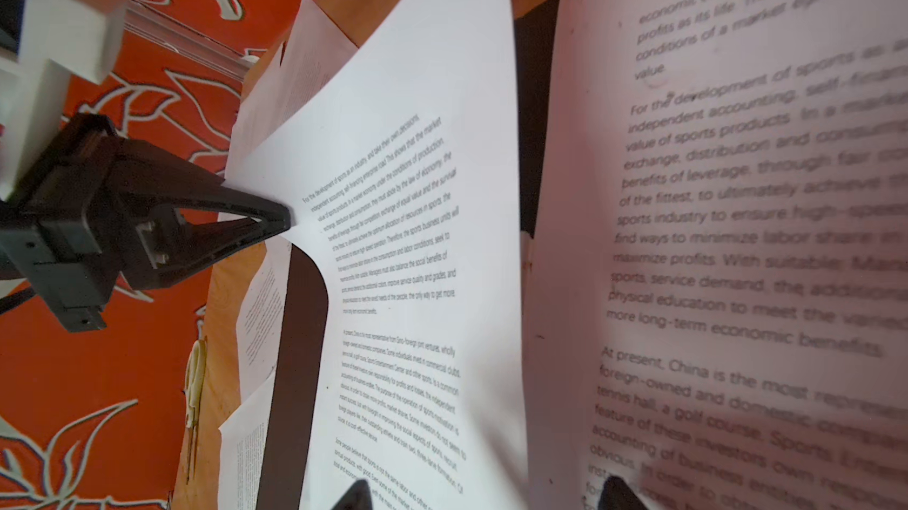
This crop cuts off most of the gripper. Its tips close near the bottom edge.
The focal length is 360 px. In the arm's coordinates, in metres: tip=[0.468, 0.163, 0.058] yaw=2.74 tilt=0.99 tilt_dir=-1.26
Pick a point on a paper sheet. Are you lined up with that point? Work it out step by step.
Paper sheet: at (771, 319)
Where the gripper would land if lowered straight down: (558, 471)
Error right in the picture ≈ 0.061 m
Error up in the picture ≈ 0.040 m
Picture right, in the arm's axes = (cos(yaw), sin(yaw)) = (cos(2.74), sin(2.74)) = (-0.920, 0.391)
Picture up, in the arm's axes = (-sin(yaw), cos(yaw)) = (-0.391, -0.920)
Move = error right × picture right + error up × picture up = 0.061 × (-0.920, 0.391) + 0.040 × (-0.391, -0.920) = (-0.072, -0.013) m
Goal = tip + move = (0.468, 0.163) + (-0.072, -0.013) = (0.396, 0.150) m
Length of the move = √((-0.072)² + (-0.013)²) = 0.073 m
Lined up (within 0.02 m)? 0.073 ≥ 0.02, so no
